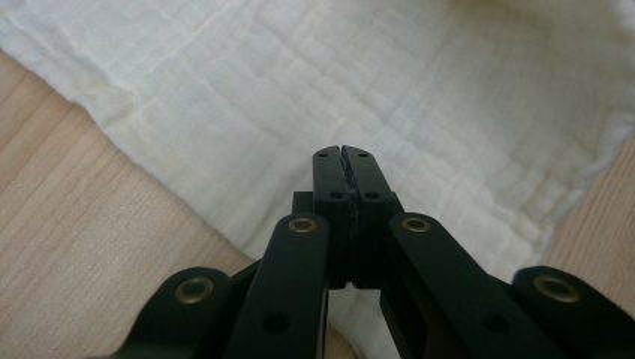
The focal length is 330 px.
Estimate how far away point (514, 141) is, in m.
0.12
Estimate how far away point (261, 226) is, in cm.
10.9
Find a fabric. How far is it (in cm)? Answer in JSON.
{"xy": [390, 96], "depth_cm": 12.4}
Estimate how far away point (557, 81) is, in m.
0.14
